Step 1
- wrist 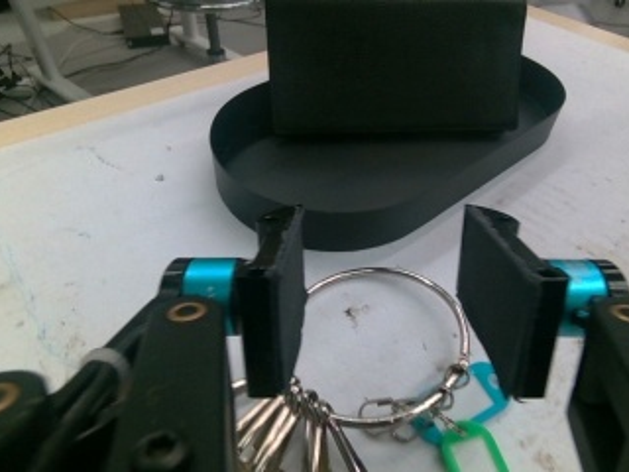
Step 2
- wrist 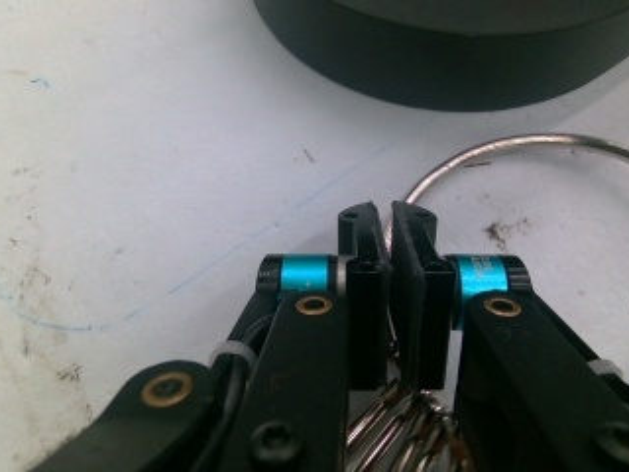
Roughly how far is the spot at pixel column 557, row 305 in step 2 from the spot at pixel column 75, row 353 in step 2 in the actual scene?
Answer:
Roughly 12.4 cm.
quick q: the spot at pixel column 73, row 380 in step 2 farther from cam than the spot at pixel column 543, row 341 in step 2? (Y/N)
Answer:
Y.
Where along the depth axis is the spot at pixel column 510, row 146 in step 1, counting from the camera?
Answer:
Roughly 27.4 cm.
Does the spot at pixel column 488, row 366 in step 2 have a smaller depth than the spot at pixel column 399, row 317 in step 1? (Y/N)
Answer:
Y.
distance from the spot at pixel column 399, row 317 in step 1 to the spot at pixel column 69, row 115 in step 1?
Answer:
Roughly 31.2 cm.
